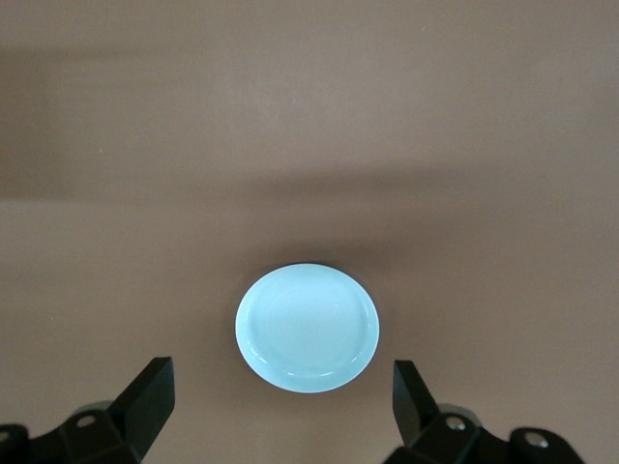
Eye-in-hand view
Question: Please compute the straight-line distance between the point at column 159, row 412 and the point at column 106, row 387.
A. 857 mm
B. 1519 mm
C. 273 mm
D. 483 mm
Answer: D.

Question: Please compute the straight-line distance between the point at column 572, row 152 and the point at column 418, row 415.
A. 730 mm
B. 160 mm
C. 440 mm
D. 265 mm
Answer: C.

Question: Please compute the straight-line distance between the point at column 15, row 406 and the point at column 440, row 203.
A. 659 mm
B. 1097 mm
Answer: A.

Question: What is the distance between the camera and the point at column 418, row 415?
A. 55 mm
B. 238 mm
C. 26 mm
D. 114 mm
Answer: D.

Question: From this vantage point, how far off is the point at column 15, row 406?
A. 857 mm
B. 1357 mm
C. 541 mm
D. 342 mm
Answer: C.

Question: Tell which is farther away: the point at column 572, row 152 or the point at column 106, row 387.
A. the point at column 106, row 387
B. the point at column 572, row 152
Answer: A.

